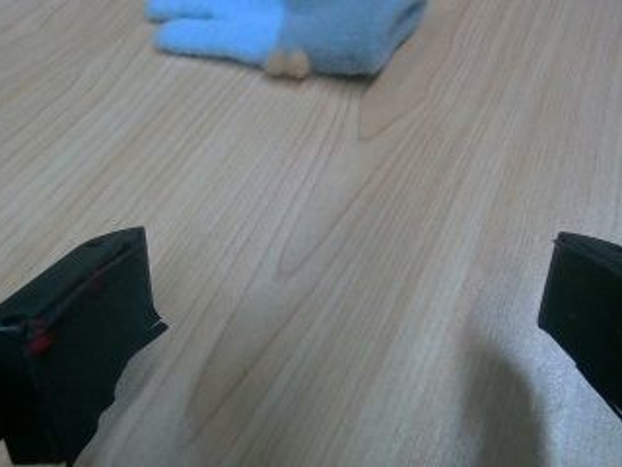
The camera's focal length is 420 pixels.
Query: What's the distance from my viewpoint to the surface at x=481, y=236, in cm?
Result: Maybe 12.6 centimetres.
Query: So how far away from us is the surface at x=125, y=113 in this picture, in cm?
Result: I'd estimate 16.7 centimetres.
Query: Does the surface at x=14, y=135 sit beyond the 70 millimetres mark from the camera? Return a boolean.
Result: true
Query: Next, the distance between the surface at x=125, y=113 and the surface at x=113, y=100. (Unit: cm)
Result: approx 1.1 centimetres
